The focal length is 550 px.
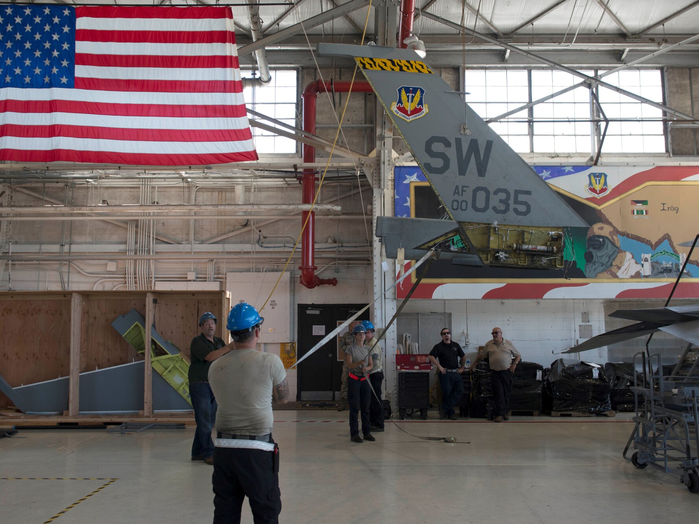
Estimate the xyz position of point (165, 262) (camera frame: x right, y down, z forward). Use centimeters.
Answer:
(-440, 0, 1309)

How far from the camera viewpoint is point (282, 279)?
12841 mm

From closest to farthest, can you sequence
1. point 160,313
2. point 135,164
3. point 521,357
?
1. point 135,164
2. point 160,313
3. point 521,357

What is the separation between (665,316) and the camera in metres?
4.78

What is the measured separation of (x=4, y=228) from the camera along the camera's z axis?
511 inches

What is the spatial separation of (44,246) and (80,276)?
1116mm

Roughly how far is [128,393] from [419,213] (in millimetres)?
5981

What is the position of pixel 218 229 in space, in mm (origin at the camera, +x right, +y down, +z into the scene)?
(-3154, -778, 13236)

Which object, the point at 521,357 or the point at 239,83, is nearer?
the point at 239,83

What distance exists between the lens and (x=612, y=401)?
10343 mm

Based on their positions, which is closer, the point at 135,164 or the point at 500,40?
the point at 135,164

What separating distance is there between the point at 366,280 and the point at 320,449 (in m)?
6.52

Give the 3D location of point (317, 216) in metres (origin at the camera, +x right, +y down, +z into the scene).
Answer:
(-0.76, -1.07, 12.96)

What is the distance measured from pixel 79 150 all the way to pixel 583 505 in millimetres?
7280

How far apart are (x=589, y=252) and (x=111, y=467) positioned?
8821mm

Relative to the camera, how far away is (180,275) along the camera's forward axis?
13053 mm

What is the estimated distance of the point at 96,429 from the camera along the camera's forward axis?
8220mm

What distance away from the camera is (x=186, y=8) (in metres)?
7.75

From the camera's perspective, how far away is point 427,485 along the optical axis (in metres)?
5.18

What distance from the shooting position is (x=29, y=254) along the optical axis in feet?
42.1

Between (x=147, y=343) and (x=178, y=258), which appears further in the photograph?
(x=178, y=258)

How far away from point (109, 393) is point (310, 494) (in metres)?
4.90

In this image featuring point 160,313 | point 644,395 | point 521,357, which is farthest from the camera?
point 521,357
